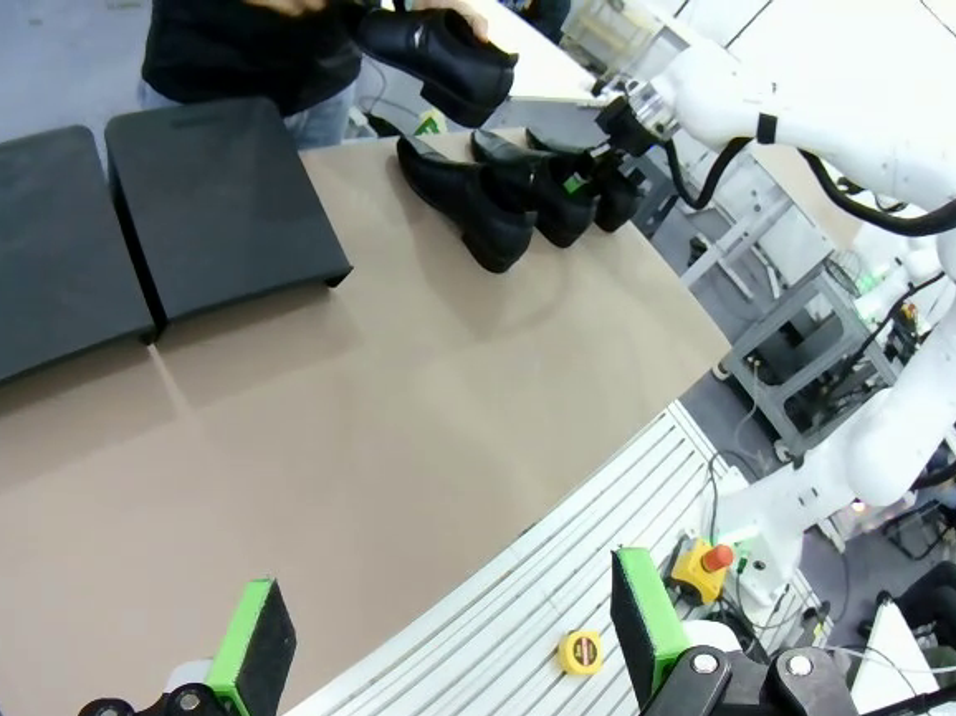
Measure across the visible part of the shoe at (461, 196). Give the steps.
Real size ~ 9.2 cm
Opposite edges: (443, 214), (490, 169)
Apparent size = sqrt((490 - 443)**2 + (214 - 169)**2) = 65 px
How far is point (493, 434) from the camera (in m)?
0.69
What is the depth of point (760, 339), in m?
2.41
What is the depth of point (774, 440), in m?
2.58
